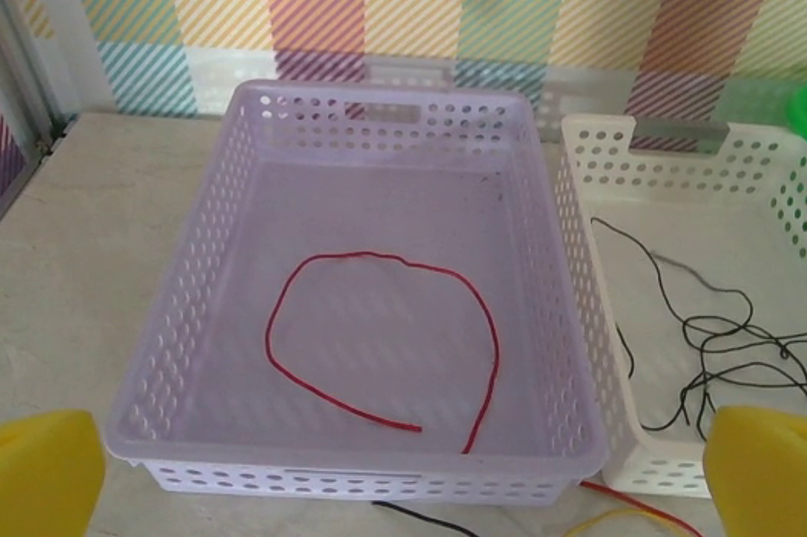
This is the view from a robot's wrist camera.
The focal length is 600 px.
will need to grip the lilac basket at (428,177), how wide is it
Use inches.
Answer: 9.9 in or so.
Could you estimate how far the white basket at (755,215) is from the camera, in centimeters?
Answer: 53.8 cm, roughly.
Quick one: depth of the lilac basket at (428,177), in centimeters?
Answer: Roughly 56.5 cm from the viewpoint.
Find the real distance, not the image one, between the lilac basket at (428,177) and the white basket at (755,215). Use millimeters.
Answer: Just about 296 mm.
